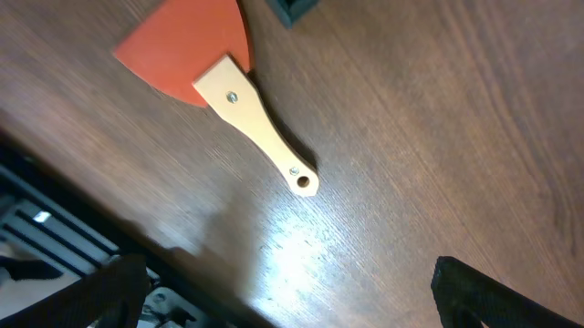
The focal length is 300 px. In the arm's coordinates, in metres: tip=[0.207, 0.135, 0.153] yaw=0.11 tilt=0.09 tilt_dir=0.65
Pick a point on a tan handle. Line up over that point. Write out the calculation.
Tan handle: pixel (225, 87)
Where the gripper would land: (276, 138)
Error right in the picture ≈ -0.036 m
Error up in the picture ≈ 0.038 m
Picture right, in the arm's axes = (cos(yaw), sin(yaw)) = (cos(0.11), sin(0.11)) = (0.994, 0.110)
Picture up, in the arm's axes = (-sin(yaw), cos(yaw)) = (-0.110, 0.994)
Move = error right · picture right + error up · picture up = -0.036 · (0.994, 0.110) + 0.038 · (-0.110, 0.994) = (-0.040, 0.034) m
New position = tip + move = (0.207, 0.135) + (-0.040, 0.034) = (0.167, 0.169) m
Length of the move = √((-0.040)² + 0.034²) = 0.052 m
Lined up to begin with (within 0.02 m)? 0.052 ≥ 0.02, so no
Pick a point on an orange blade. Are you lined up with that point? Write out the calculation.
Orange blade: pixel (192, 32)
Where the gripper would land: (276, 138)
Error right in the picture ≈ -0.057 m
Error up in the picture ≈ 0.075 m
Picture right, in the arm's axes = (cos(yaw), sin(yaw)) = (cos(0.11), sin(0.11)) = (0.994, 0.110)
Picture up, in the arm's axes = (-sin(yaw), cos(yaw)) = (-0.110, 0.994)
Move = error right · picture right + error up · picture up = -0.057 · (0.994, 0.110) + 0.075 · (-0.110, 0.994) = (-0.065, 0.068) m
New position = tip + move = (0.207, 0.135) + (-0.065, 0.068) = (0.142, 0.203) m
Length of the move = √((-0.065)² + 0.068²) = 0.094 m
Lined up (within 0.02 m)? 0.094 ≥ 0.02, so no
